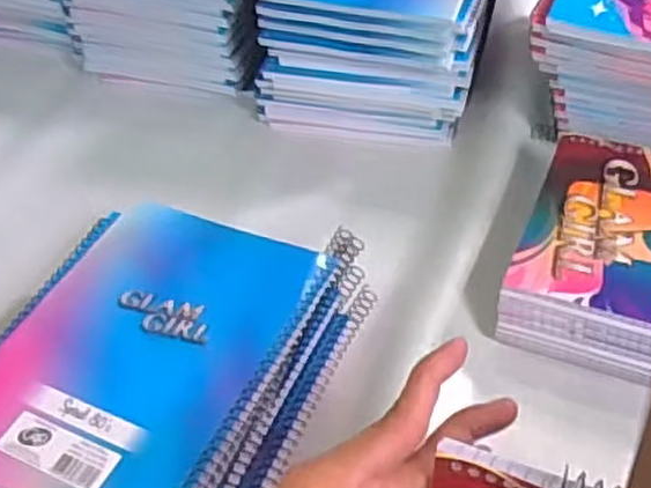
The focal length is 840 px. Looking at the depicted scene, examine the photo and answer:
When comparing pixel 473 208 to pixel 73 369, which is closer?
pixel 73 369

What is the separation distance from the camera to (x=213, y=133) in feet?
2.280

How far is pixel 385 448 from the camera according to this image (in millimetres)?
309

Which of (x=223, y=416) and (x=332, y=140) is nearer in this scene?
(x=223, y=416)

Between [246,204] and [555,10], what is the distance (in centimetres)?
25.9

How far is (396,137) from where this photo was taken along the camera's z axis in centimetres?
66.8

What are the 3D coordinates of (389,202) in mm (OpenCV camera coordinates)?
(48, -31, 625)

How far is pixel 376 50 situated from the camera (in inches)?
24.57

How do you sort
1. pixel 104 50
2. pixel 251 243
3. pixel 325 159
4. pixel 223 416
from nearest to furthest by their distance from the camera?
pixel 223 416, pixel 251 243, pixel 325 159, pixel 104 50

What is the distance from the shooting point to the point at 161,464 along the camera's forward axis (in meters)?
0.404

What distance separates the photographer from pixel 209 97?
2.376 ft

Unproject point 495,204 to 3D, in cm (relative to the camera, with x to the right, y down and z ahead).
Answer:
(12.1, -2.9, 59.7)

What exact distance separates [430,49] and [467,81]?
0.131ft

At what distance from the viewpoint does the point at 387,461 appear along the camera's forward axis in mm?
310

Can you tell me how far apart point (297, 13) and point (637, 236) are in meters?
0.290

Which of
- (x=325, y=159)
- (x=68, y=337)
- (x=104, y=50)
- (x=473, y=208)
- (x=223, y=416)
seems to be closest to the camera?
(x=223, y=416)

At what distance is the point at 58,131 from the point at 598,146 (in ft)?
1.418

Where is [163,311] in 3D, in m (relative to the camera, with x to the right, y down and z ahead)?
(-0.092, 0.038, 0.475)

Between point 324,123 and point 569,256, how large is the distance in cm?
24.7

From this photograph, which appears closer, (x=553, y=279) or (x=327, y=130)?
(x=553, y=279)

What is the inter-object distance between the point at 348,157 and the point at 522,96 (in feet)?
0.496

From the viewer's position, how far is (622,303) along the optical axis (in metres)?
0.485

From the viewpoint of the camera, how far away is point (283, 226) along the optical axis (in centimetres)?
61.3
